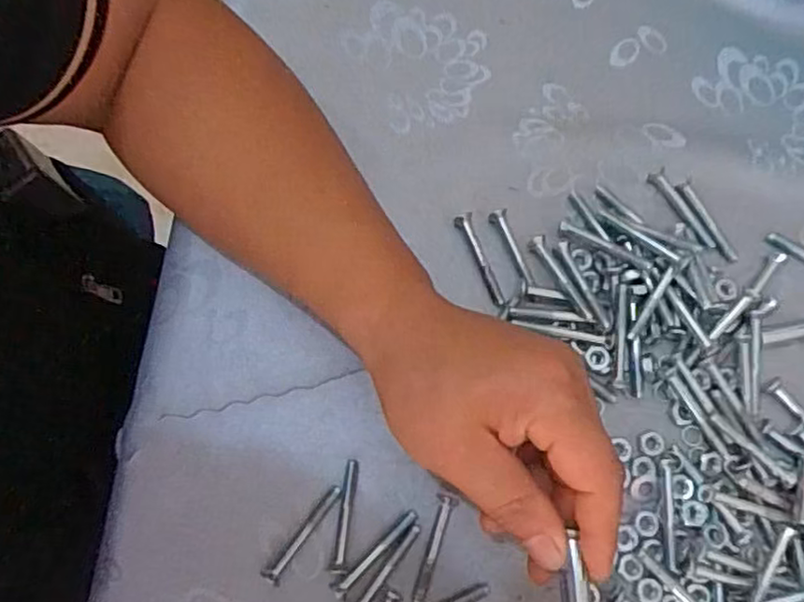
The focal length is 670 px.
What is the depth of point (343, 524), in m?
0.34
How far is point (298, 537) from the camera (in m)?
0.34
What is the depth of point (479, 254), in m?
0.38
